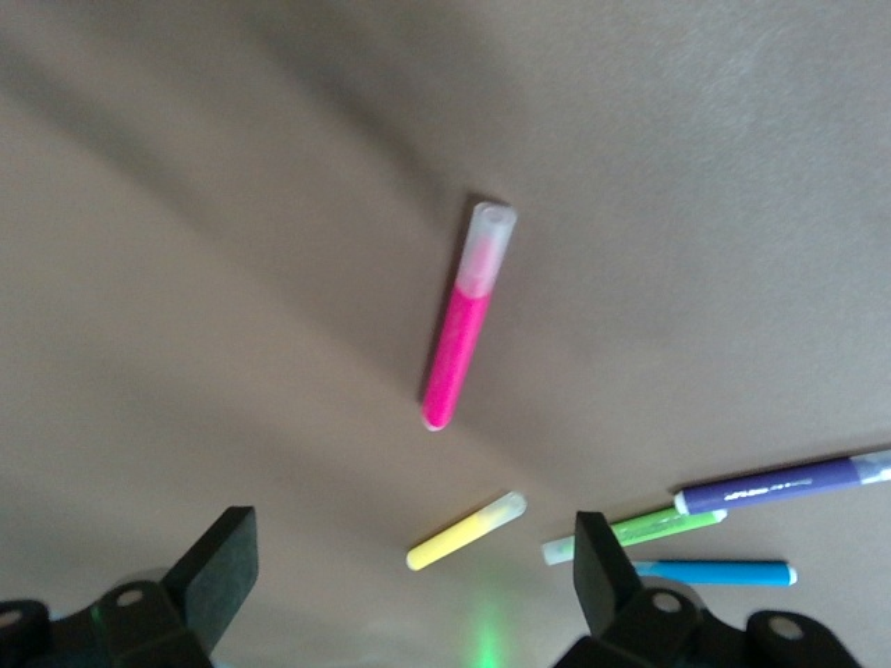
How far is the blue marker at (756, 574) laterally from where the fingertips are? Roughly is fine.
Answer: 0.24 meters to the right, roughly.
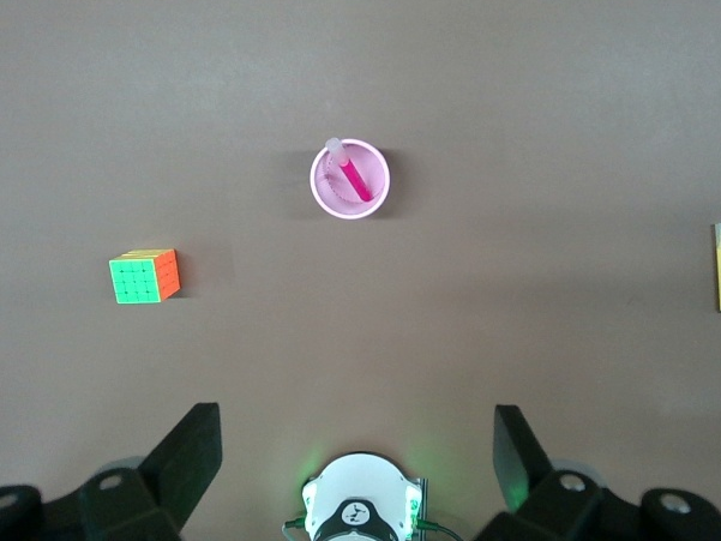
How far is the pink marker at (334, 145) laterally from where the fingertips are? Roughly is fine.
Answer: 0.05 meters to the left, roughly.
